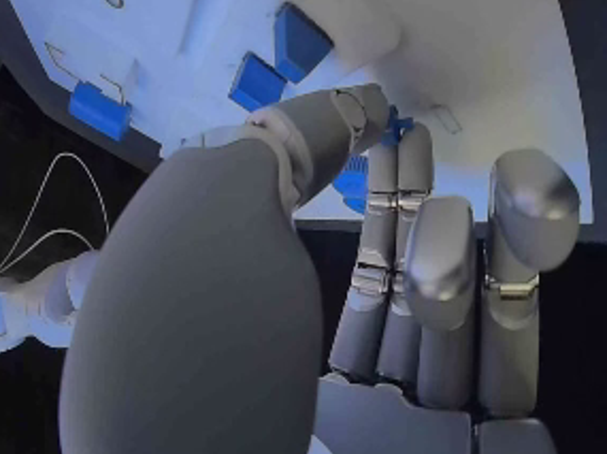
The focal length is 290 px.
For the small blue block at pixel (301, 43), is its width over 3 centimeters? Nope
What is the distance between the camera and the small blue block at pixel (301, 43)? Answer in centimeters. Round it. 9
